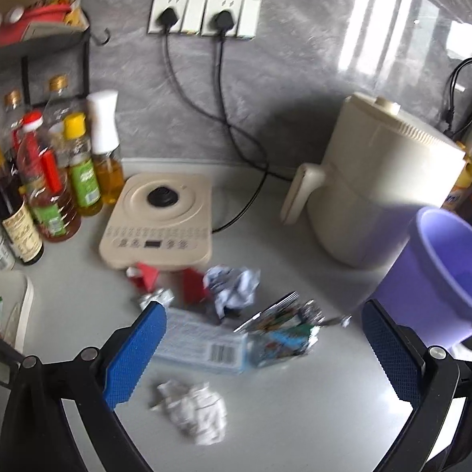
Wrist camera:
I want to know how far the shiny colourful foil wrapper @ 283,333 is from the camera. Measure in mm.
254 mm

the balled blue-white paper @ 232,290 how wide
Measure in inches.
2.4 in

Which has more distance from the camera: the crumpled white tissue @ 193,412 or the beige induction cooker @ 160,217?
The beige induction cooker

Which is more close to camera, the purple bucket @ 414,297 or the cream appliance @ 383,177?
The purple bucket

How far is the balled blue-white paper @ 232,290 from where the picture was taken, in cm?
27.3 cm

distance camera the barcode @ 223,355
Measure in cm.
24.4 cm

